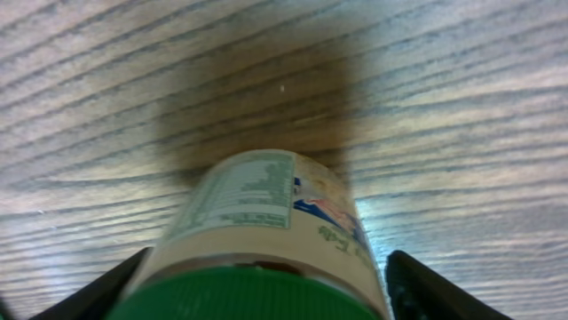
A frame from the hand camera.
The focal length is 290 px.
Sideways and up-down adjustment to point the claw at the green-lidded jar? 0.4 centimetres left, then 2.8 centimetres up
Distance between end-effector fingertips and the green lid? 4.4 centimetres
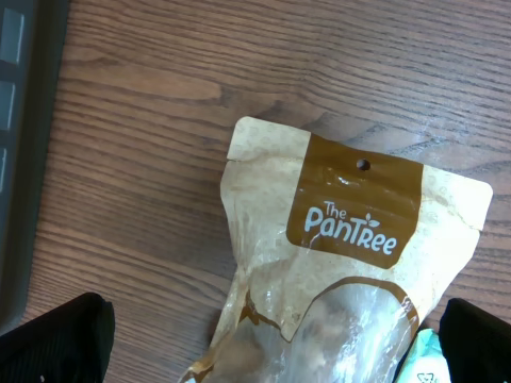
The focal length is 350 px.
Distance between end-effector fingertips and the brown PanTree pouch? 9.9 centimetres
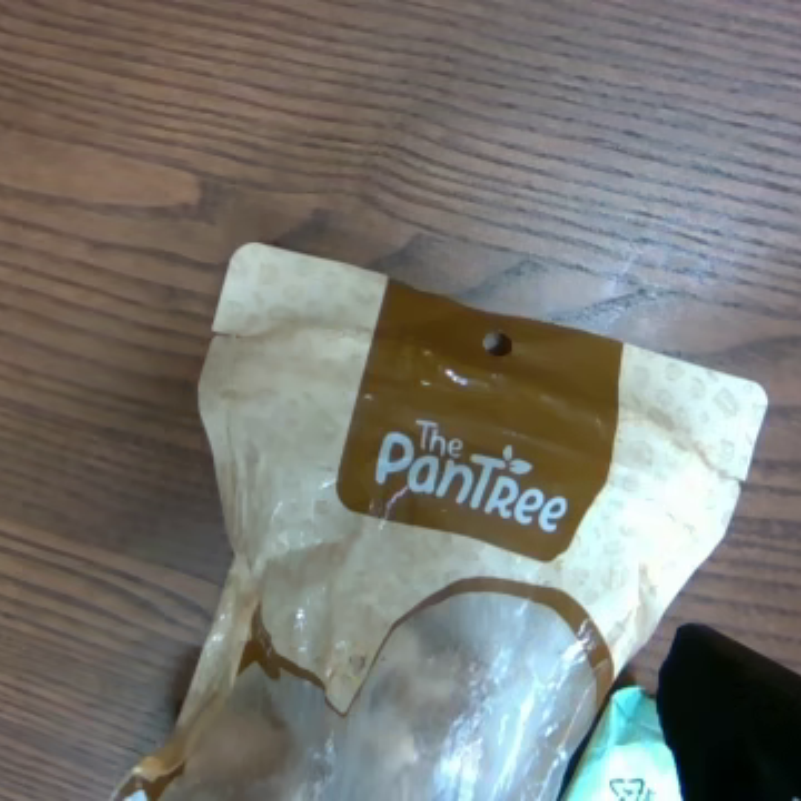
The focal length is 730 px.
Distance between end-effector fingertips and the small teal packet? 15.7 centimetres
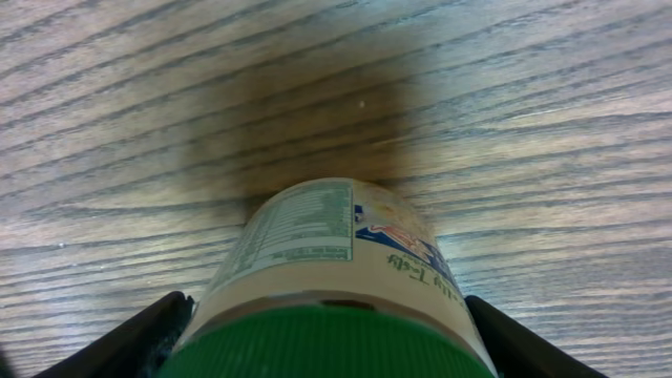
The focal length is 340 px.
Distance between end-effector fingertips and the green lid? 4.1 centimetres
